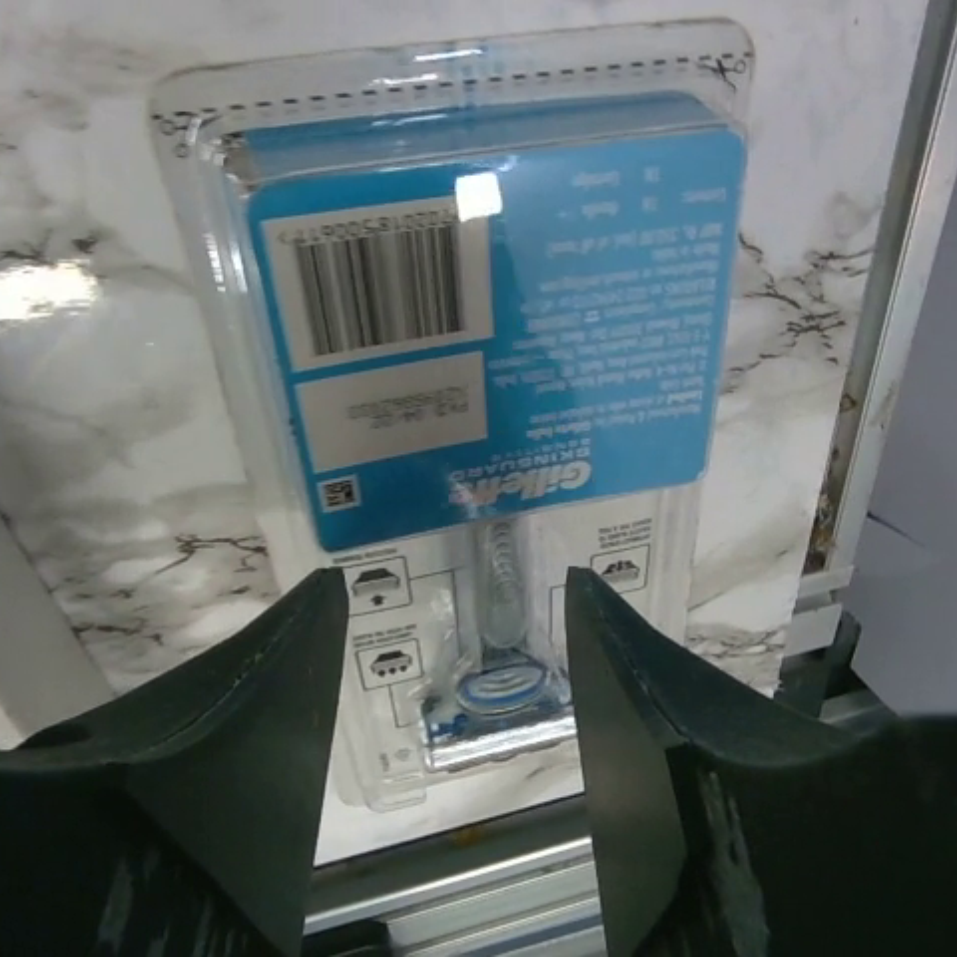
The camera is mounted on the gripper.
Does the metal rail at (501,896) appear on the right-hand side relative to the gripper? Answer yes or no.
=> Yes
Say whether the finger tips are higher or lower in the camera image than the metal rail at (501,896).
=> The finger tips are higher in the camera image.
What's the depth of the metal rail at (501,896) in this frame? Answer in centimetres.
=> Looks like 29.5cm.
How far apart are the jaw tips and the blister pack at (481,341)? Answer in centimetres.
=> 4.7cm away.
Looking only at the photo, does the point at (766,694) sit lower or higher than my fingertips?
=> In the photo, the point at (766,694) appears lower than the fingertips.
